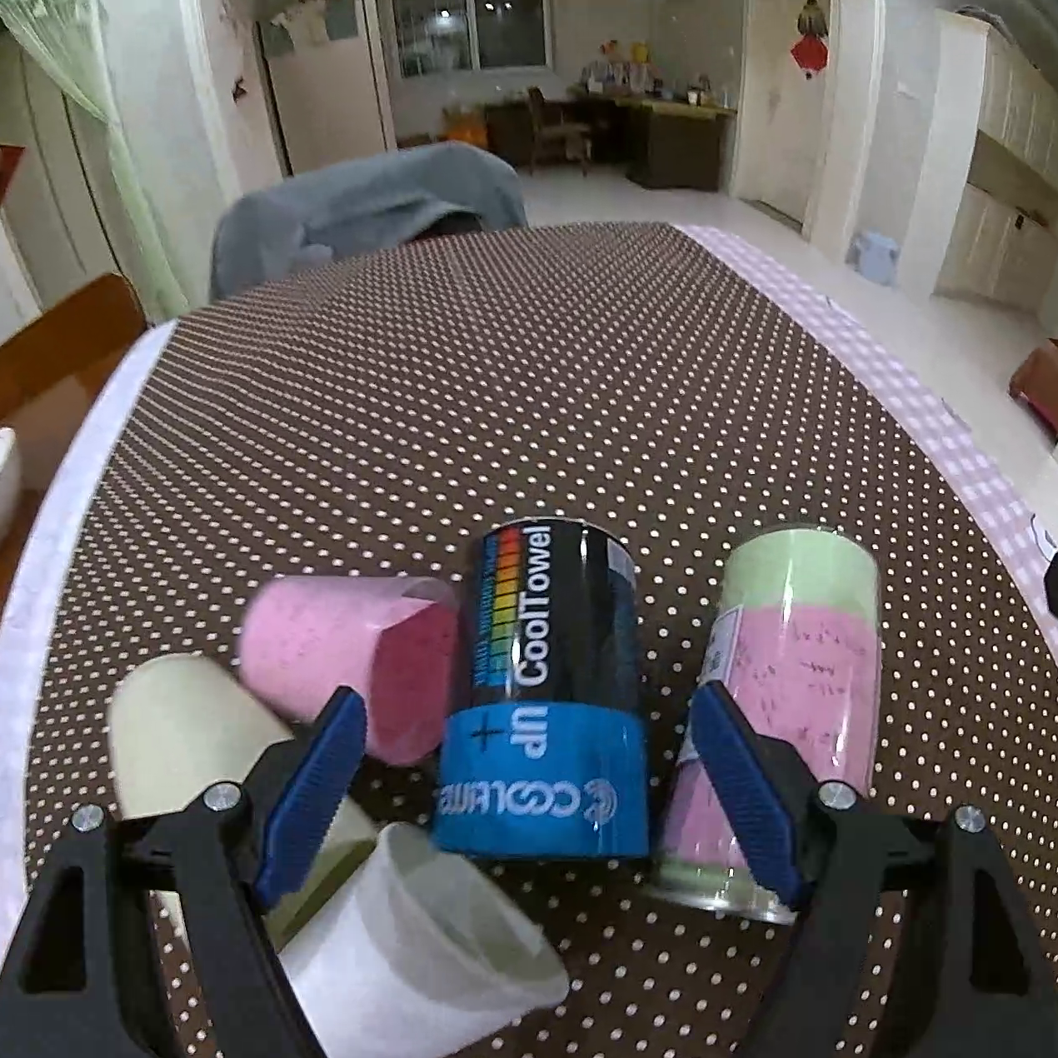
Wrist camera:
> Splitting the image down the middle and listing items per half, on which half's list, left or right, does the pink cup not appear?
Right.
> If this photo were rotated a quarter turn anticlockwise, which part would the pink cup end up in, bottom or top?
Bottom.
